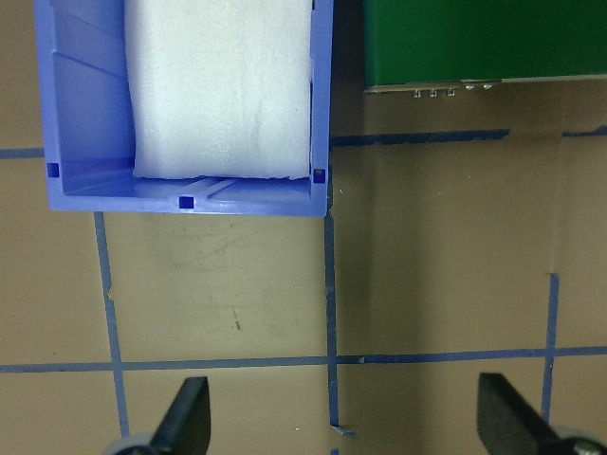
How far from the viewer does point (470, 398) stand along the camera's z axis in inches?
19.64

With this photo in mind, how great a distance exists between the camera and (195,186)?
0.395 meters

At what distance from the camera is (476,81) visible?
375 millimetres

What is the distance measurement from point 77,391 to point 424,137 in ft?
1.562

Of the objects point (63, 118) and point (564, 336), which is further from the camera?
point (564, 336)

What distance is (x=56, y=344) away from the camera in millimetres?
490

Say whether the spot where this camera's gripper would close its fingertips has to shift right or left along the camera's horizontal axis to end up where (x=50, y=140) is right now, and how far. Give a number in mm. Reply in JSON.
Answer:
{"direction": "left", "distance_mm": 208}

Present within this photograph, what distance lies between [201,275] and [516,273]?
13.30 inches

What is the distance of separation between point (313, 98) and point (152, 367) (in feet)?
1.163

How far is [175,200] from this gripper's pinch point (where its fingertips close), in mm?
218

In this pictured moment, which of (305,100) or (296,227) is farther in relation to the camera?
(296,227)

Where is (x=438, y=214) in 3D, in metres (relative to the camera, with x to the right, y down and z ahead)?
(0.137, -0.013, 0.458)

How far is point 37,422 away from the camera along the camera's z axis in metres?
0.510

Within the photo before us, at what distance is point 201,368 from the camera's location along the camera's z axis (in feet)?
1.622

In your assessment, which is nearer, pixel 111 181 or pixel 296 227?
pixel 111 181

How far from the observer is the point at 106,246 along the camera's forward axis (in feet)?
1.535

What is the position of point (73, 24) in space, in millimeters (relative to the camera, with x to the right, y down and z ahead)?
(-185, -160, 345)

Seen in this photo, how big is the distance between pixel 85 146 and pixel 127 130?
0.216 feet

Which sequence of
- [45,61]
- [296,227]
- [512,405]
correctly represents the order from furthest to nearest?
[296,227] → [45,61] → [512,405]

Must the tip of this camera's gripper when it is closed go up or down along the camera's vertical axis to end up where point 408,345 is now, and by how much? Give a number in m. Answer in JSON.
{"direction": "down", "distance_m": 0.073}

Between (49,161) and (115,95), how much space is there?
3.97 inches

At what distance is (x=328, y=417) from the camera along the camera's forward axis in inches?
19.87

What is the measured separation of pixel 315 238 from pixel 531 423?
14.03 inches

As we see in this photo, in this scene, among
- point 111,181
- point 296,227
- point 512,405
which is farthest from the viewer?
point 296,227

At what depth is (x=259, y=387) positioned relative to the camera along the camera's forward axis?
1.634ft

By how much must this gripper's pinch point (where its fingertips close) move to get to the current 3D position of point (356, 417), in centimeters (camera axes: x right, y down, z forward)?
(4.4, 16.1, 34.4)

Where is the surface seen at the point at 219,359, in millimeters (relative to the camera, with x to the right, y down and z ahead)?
(-99, 149, 492)
